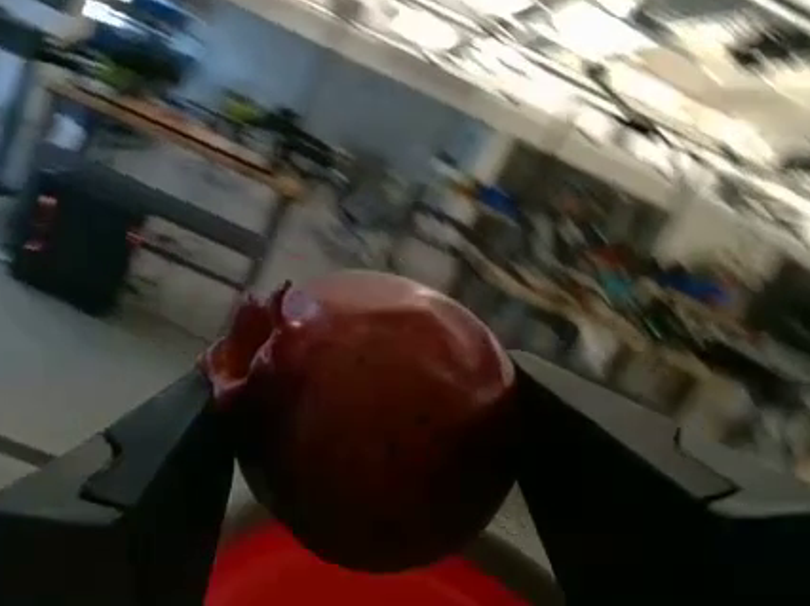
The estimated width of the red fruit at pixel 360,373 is 4.3 cm.
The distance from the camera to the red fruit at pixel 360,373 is 8.6 cm.
